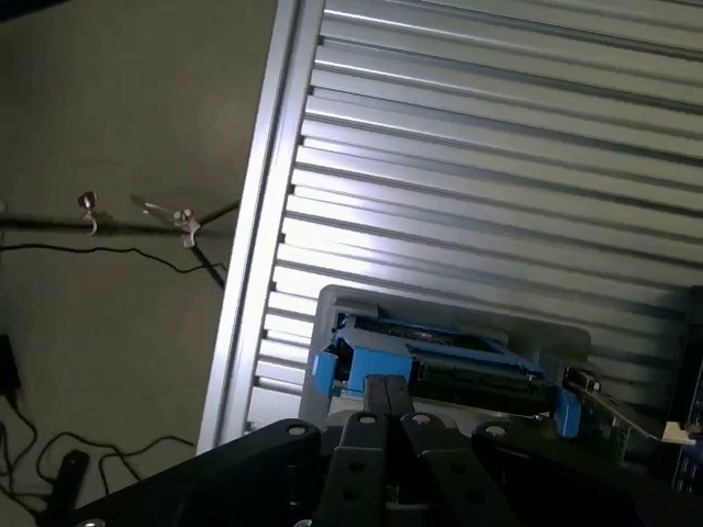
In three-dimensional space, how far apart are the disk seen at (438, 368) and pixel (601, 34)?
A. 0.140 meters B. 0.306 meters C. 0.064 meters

B

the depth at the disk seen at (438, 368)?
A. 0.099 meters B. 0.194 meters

B

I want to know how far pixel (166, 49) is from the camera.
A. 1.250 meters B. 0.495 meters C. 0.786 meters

A

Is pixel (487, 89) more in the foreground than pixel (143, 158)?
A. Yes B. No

A

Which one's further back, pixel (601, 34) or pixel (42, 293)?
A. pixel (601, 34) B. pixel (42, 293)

B

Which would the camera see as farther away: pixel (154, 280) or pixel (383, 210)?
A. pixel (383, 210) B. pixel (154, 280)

B

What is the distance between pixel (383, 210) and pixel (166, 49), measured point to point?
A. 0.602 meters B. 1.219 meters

B

